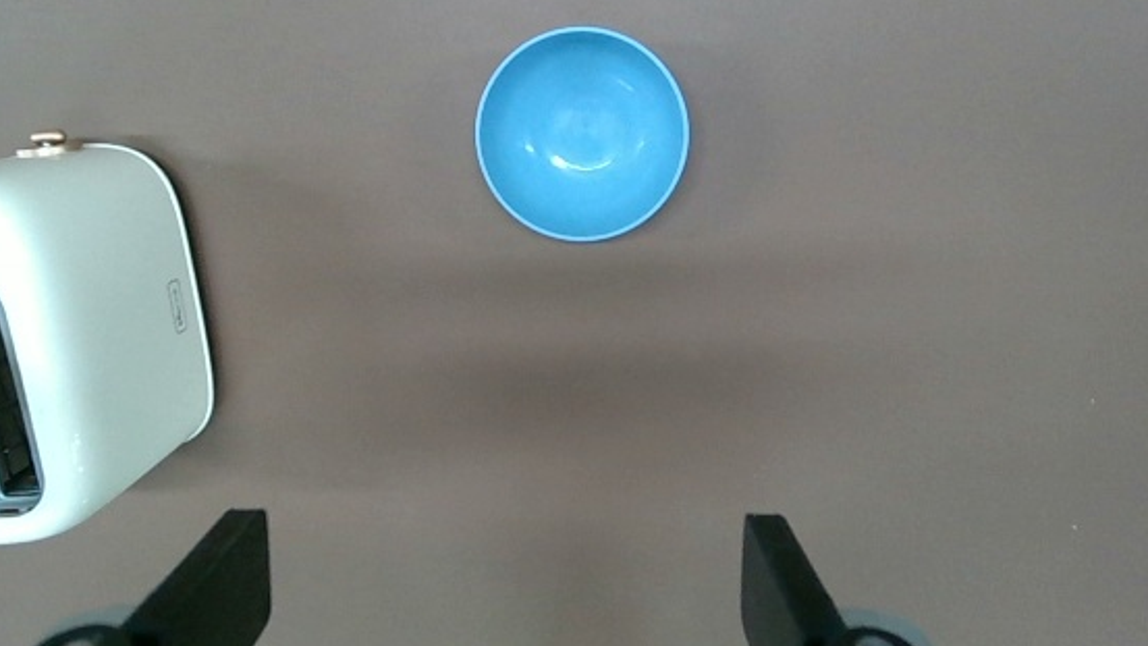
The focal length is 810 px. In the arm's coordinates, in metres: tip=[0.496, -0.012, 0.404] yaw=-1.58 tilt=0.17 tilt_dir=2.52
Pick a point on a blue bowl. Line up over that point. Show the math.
Blue bowl: at (584, 115)
Going straight down, the gripper lands at: (600, 189)
Gap right in the image: about -0.011 m
Gap up in the image: about 0.050 m
Image right, in the arm's axes = (cos(yaw), sin(yaw)) = (cos(-1.58), sin(-1.58)) = (-0.009, -1.000)
Image up, in the arm's axes = (-sin(yaw), cos(yaw)) = (1.000, -0.009)
Move = gap right * image right + gap up * image up = -0.011 * (-0.009, -1.000) + 0.050 * (1.000, -0.009) = (0.050, 0.011) m
Target = tip + move = (0.496, -0.012) + (0.050, 0.011) = (0.546, -0.001) m
Length of the move = sqrt(0.050^2 + 0.011^2) = 0.051 m
Lined up already (within 0.02 m)? 0.051 >= 0.02, so no
